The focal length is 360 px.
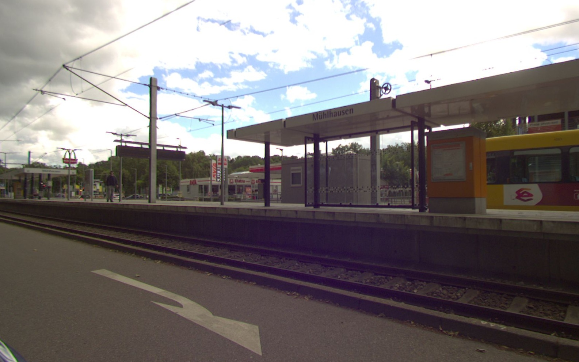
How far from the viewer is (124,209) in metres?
16.6

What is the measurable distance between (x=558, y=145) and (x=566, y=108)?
13.6 feet

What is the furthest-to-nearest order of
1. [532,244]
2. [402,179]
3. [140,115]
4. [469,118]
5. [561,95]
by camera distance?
1. [402,179]
2. [140,115]
3. [469,118]
4. [561,95]
5. [532,244]

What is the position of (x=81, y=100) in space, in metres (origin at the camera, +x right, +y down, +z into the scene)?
(-9.85, -3.70, 17.66)

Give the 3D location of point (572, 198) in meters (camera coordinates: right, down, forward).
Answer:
(8.96, 0.56, 11.18)

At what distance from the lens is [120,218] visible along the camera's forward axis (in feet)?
61.1

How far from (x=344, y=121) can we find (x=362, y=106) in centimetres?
98

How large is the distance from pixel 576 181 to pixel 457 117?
536cm

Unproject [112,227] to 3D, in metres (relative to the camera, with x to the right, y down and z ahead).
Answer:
(-8.85, 2.23, 18.60)

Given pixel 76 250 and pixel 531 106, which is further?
pixel 76 250

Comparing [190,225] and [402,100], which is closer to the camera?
[402,100]

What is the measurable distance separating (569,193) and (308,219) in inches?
342

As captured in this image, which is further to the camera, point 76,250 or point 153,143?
point 153,143

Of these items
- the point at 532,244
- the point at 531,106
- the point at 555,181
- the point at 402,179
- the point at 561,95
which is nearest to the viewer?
the point at 532,244

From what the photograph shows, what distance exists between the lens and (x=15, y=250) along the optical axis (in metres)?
9.81

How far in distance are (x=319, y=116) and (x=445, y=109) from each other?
320 centimetres

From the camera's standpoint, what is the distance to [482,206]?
814 centimetres

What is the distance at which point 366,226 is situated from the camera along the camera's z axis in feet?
26.5

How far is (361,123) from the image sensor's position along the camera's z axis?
9970 mm

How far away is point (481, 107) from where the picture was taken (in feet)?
26.7

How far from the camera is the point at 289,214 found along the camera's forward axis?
9.55m

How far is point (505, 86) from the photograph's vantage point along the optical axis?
22.0ft

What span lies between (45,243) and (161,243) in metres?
3.23
